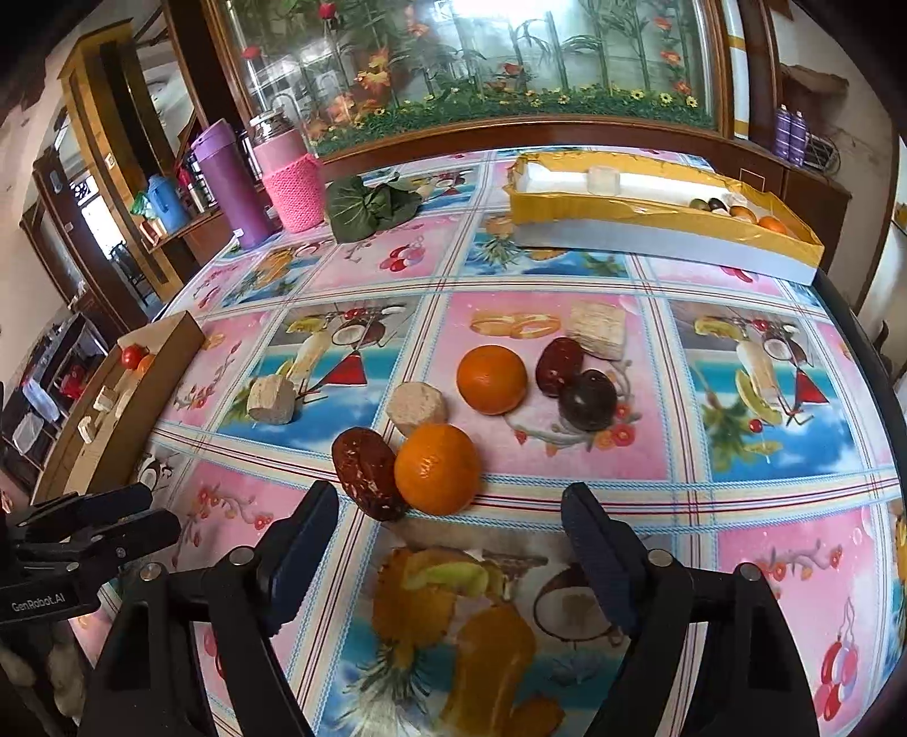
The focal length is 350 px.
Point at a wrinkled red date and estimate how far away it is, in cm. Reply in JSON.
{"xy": [366, 474], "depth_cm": 13.4}
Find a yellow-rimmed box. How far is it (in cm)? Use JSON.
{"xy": [652, 238], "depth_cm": 20.9}
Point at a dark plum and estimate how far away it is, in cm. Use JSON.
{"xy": [588, 400], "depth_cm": 14.0}
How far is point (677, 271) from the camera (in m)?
0.208
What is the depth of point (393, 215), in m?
0.353
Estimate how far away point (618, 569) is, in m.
0.067
